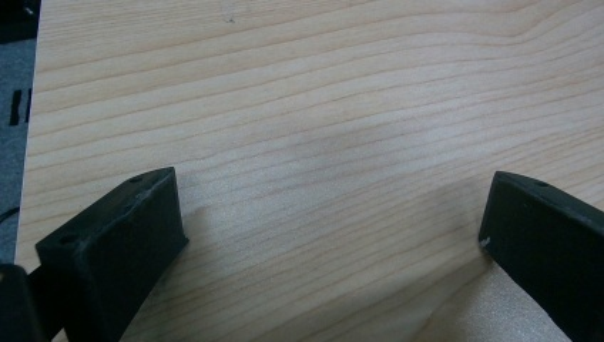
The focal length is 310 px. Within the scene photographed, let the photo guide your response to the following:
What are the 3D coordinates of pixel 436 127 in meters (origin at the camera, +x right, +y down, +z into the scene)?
(0.050, -0.016, 0.114)

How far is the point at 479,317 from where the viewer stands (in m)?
0.085

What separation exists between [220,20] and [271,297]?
0.116m

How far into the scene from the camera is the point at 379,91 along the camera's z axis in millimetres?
121

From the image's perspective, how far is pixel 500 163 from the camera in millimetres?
107

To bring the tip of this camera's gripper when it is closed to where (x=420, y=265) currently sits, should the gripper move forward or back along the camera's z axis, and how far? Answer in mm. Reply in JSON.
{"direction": "back", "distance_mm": 21}

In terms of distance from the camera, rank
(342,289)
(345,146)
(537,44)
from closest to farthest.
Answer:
(342,289) < (345,146) < (537,44)

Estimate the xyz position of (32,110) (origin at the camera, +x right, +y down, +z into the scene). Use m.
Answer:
(-0.104, -0.023, 0.118)

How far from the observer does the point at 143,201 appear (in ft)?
0.229

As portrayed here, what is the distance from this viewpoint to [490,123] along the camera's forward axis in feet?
0.376

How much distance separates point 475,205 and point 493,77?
60 millimetres

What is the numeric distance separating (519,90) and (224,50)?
12.0 cm

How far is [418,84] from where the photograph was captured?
0.122 meters

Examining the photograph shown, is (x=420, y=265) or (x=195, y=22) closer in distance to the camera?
(x=420, y=265)

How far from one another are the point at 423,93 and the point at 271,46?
0.213ft

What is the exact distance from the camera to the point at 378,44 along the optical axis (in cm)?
13.1

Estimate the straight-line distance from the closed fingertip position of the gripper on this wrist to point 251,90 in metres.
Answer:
0.049

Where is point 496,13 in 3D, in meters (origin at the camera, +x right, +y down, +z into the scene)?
(0.088, -0.071, 0.139)

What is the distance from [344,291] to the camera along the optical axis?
90 mm

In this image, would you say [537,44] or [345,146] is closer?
[345,146]

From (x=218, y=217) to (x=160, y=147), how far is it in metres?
0.035

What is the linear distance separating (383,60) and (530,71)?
6.0 cm

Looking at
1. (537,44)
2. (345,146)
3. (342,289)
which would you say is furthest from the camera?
(537,44)

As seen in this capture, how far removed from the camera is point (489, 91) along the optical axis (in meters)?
0.121

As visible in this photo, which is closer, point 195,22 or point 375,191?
point 375,191

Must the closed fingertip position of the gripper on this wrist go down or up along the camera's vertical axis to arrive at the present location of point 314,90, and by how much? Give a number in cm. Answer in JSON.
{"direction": "up", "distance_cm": 3.9}

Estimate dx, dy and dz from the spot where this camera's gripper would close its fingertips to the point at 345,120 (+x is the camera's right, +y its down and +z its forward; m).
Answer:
(0.006, -0.026, 0.002)
